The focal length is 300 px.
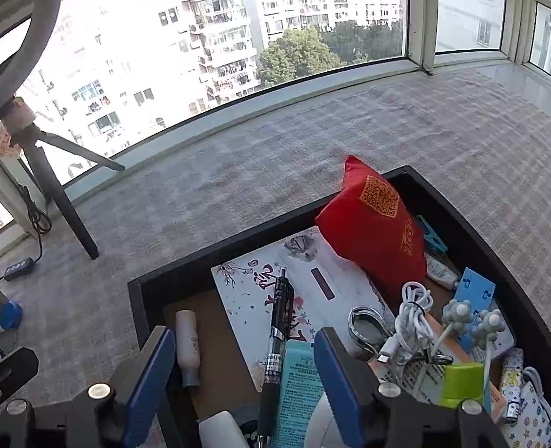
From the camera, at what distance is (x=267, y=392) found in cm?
18.2

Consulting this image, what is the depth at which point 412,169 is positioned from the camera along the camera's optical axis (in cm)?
31.2

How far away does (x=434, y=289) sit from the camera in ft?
0.86

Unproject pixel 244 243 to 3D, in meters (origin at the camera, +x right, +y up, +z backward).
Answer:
(-0.028, -0.018, -0.271)

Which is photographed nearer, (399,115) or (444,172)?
(444,172)

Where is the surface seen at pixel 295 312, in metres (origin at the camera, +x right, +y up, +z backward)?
(0.017, -0.068, -0.227)

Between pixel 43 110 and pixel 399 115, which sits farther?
pixel 399 115

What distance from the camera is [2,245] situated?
0.36m

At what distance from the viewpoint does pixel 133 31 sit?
0.34 m

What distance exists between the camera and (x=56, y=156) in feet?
1.24

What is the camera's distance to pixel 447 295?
0.838 ft

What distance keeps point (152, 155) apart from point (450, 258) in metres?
0.44

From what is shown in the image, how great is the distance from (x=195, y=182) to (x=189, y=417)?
0.30 m

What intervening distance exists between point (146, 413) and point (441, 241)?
30.8 centimetres

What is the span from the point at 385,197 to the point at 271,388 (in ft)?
0.58

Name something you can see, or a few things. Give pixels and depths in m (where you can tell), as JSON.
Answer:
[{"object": "black tray", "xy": [537, 338]}, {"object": "red pouch", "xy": [377, 221], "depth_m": 0.235}]

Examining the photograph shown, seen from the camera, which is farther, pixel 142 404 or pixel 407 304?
pixel 407 304

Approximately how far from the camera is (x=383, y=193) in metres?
0.25
